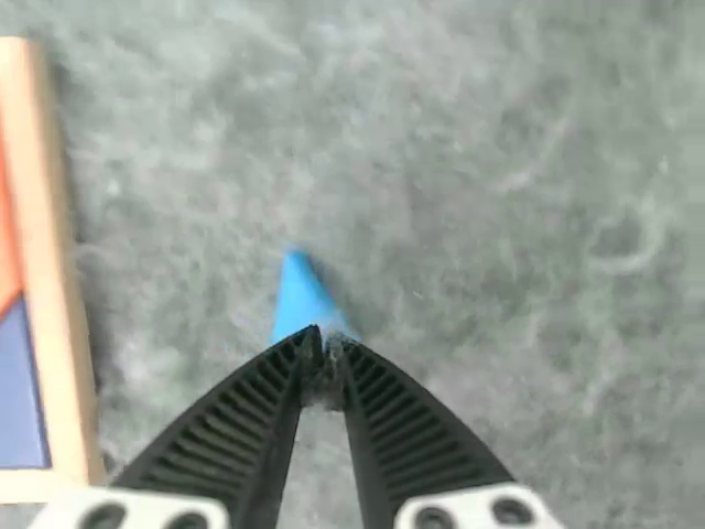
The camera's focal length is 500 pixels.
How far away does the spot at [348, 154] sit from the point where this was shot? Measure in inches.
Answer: 5.3 in or so.
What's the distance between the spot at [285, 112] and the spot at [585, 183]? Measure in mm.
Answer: roughly 83 mm
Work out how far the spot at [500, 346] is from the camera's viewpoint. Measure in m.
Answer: Estimated at 0.142 m.
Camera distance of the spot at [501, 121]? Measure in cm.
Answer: 13.4 cm from the camera.
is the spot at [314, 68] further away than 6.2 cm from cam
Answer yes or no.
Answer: yes
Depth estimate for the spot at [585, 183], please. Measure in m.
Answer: Looks like 0.136 m.
